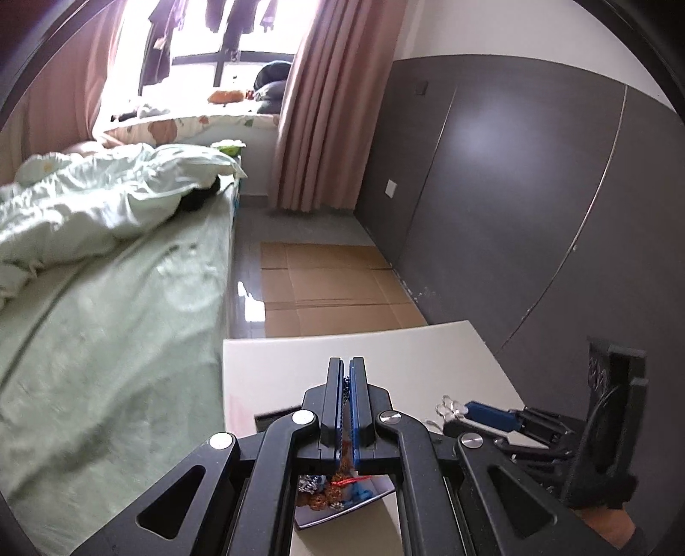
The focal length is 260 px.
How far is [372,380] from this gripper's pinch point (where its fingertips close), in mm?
230

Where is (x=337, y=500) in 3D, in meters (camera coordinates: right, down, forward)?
(-0.006, 0.189, 0.192)

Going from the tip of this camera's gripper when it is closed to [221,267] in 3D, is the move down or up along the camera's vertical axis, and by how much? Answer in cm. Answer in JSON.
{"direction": "up", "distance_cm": 9.6}

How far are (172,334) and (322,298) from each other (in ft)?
2.690

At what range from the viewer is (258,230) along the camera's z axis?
1439mm

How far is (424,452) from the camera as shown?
0.062m

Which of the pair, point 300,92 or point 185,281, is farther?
point 300,92

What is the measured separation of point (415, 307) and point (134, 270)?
43.40 inches

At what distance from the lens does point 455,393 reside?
0.350 metres

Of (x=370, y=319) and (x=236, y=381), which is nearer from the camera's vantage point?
(x=236, y=381)

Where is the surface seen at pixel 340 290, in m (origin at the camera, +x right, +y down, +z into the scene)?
(-0.018, -0.032, 1.189)

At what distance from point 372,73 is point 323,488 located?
1.772 metres

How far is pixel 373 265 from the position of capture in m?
1.403

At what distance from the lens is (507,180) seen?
68.1 centimetres

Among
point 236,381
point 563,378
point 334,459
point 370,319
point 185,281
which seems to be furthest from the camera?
point 370,319

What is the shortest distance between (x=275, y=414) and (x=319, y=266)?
3.611 ft

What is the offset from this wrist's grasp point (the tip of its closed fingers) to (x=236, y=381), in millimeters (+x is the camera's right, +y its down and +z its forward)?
(-132, 68, 164)

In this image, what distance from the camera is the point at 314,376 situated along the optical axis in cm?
32.8

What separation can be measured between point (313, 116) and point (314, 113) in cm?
1.5

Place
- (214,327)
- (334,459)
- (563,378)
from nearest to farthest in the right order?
1. (334,459)
2. (214,327)
3. (563,378)

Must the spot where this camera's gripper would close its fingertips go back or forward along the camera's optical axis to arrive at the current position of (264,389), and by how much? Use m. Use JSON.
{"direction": "forward", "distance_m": 0.166}

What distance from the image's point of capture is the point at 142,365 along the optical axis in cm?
26.2

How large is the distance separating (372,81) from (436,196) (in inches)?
35.06

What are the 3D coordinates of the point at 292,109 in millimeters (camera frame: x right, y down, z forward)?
(-292, -1047, 1178)

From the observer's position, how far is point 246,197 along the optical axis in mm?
1572

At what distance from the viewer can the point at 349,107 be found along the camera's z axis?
1266mm

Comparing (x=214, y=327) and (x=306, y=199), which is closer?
(x=214, y=327)
